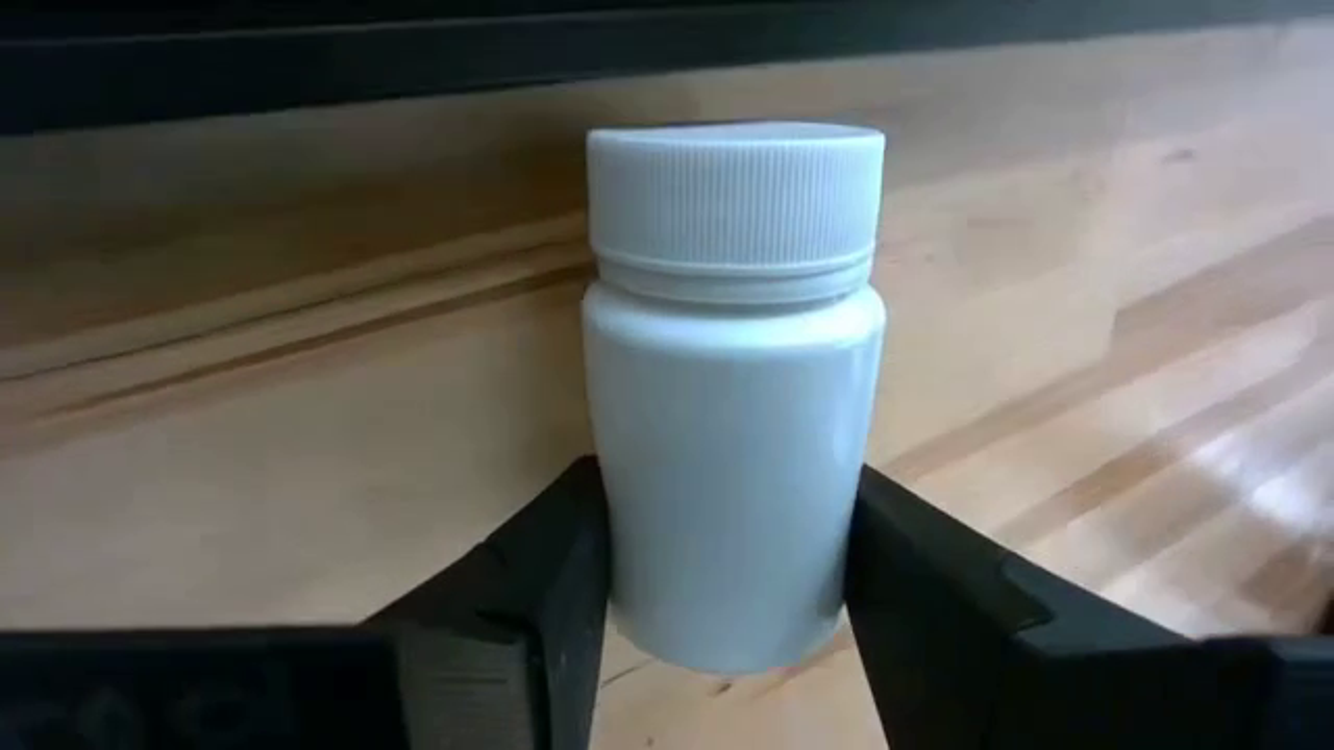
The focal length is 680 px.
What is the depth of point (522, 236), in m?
0.10
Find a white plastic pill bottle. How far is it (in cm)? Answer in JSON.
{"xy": [730, 386], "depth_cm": 7.7}
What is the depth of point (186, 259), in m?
0.08
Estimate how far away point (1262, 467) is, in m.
0.29
